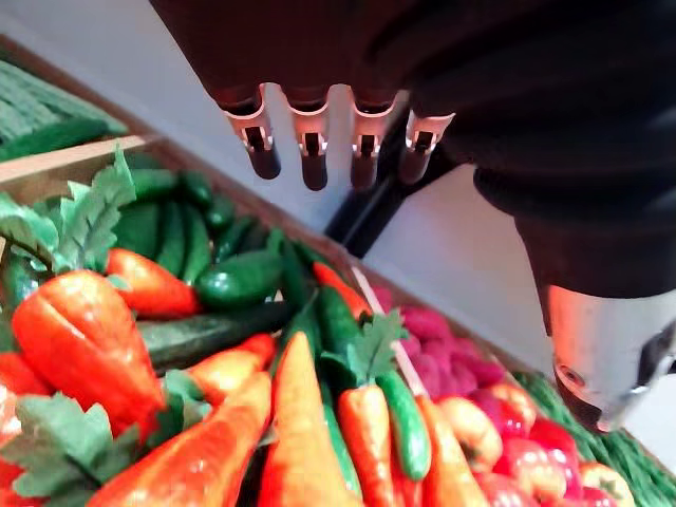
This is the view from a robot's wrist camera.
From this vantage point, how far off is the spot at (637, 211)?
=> 6.7 cm
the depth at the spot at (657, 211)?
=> 6.5 cm
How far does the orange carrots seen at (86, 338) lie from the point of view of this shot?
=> 13.0 cm
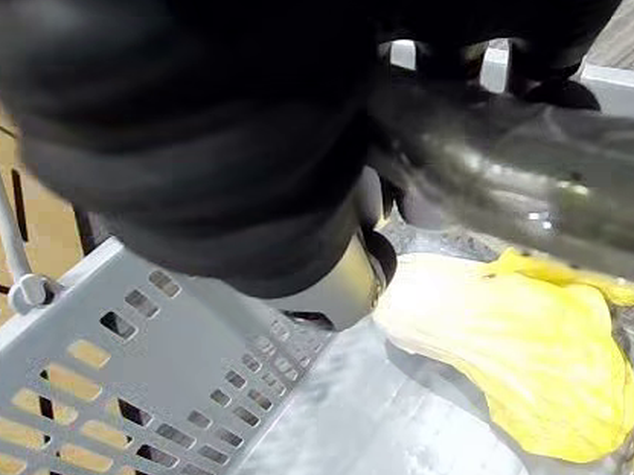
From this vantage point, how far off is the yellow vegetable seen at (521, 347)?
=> 25.2 cm
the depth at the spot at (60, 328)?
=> 22.2 cm
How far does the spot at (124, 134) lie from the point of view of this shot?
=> 5.4 cm
